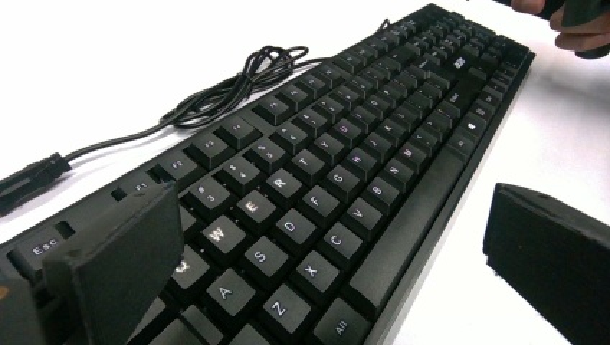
Is the spot at pixel (449, 191) in excess of 80 millimetres from the lens? Answer yes or no. -> yes
Give the depth of the spot at pixel (53, 148) relative to the camera. -> About 165 millimetres from the camera.
Between the spot at pixel (272, 102) and the spot at pixel (361, 305), which is nearer the lens? -> The spot at pixel (361, 305) is in front.
